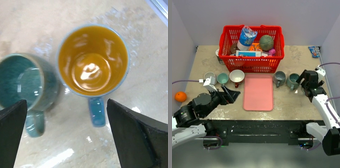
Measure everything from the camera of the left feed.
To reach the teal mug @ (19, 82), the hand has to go left.
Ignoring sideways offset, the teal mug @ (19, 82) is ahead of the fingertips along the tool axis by 10.3 centimetres.
